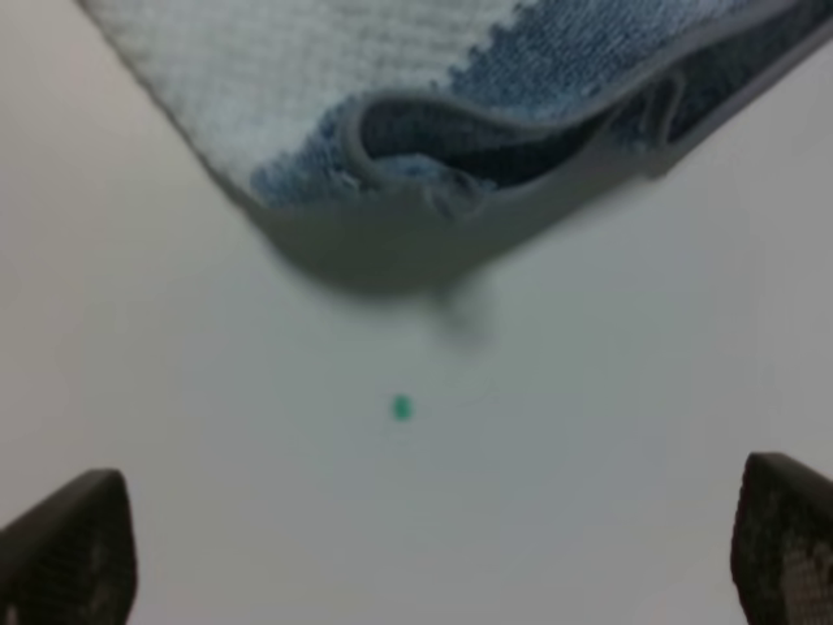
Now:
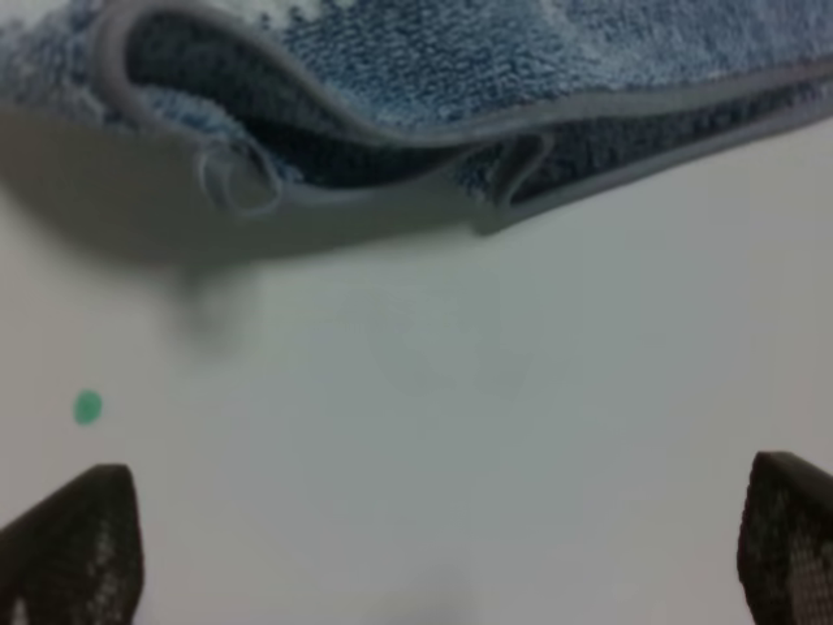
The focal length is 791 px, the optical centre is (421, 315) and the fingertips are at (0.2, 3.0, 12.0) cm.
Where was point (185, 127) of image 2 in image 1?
[409, 177]
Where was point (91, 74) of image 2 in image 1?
[345, 162]
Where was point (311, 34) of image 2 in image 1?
[469, 81]
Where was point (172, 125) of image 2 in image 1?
[401, 178]
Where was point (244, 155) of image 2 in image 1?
[451, 181]
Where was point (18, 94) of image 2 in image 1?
[303, 195]
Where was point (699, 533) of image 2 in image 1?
out of view
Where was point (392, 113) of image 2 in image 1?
[546, 110]
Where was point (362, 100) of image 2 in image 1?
[521, 110]
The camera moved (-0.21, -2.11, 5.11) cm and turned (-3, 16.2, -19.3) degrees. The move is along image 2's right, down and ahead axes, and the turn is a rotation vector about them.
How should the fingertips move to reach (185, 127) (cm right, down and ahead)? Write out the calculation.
In image 1: (409, 177)
Lens distortion: small
With the camera's turn undone = (409, 177) rotated by (3, -16.2, 19.3) degrees = (238, 94)
Shift in x = 238 - 185 = 53 px
Pixels from centre = 238 - 421 = -183 px
Depth = (focal length * move right - pixels from centre * move ahead) / shift = (791 * (-0.21) - (-183) * 5.11) / 53 = (-166.11 - (-935.13)) / 53 = 769.02 / 53 = 14.5 cm
Right of the camera = (x - centre x) * depth / focal length = (185 - 421) * 14.5 / 791 = -4.3 cm
Down from the camera = (y - centre y) * depth / focal length = (127 - 315) * 14.5 / 791 = -3.4 cm
Offset = (right, down, depth) - fingertips = (-4.3, -3.4, 14.5) - (0.2, 3.0, 12.0) = (-4.5, -6.4, 2.5) cm
Between the fingers? no
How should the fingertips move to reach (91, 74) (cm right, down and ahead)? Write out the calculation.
In image 1: (345, 162)
Lens distortion: small
With the camera's turn undone = (345, 162) rotated by (3, -16.2, 19.3) degrees = (177, 51)
Shift in x = 177 - 91 = 86 px
Pixels from centre = 177 - 421 = -244 px
Depth = (focal length * move right - pixels from centre * move ahead) / shift = (791 * (-0.21) - (-244) * 5.11) / 86 = (-166.11 - (-1246.84)) / 86 = 1080.73 / 86 = 12.6 cm
Right of the camera = (x - centre x) * depth / focal length = (91 - 421) * 12.6 / 791 = -5.3 cm
Down from the camera = (y - centre y) * depth / focal length = (74 - 315) * 12.6 / 791 = -3.8 cm
Offset = (right, down, depth) - fingertips = (-5.3, -3.8, 12.6) - (0.2, 3.0, 12.0) = (-5.5, -6.8, 0.6) cm
Between the fingers? no
